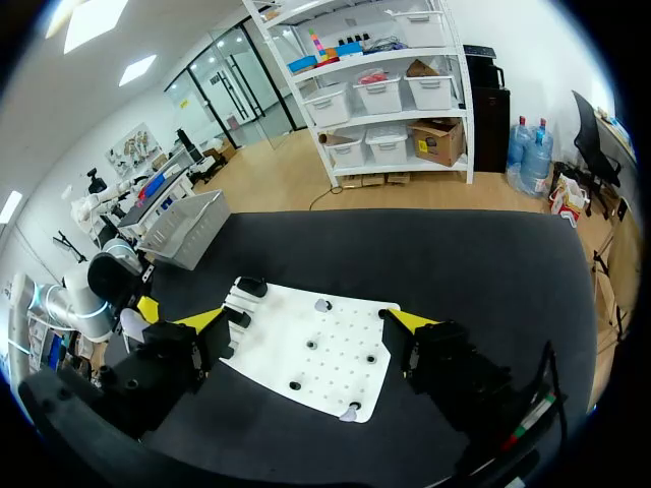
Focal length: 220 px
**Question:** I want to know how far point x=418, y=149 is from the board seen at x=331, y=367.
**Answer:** 62.1 in

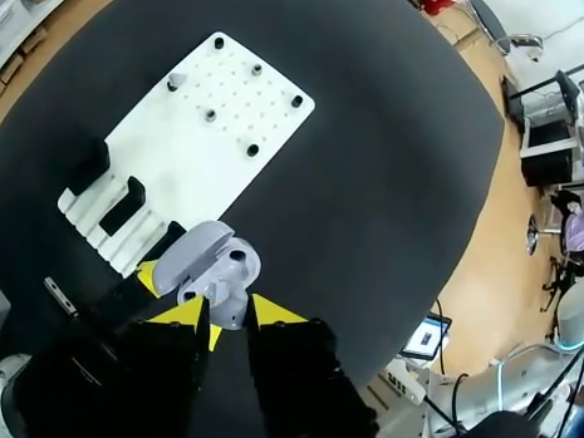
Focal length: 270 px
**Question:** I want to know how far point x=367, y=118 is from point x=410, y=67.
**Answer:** 5.9 in

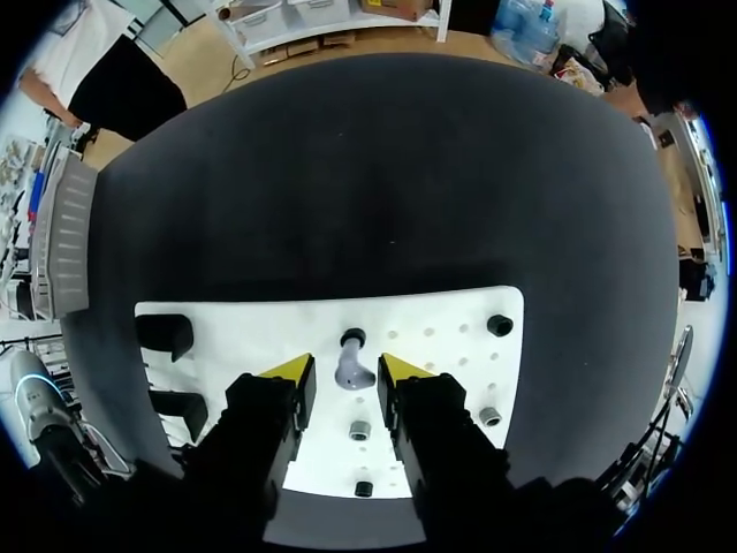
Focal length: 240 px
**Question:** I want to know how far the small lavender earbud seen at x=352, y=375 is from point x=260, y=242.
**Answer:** 3.8 in

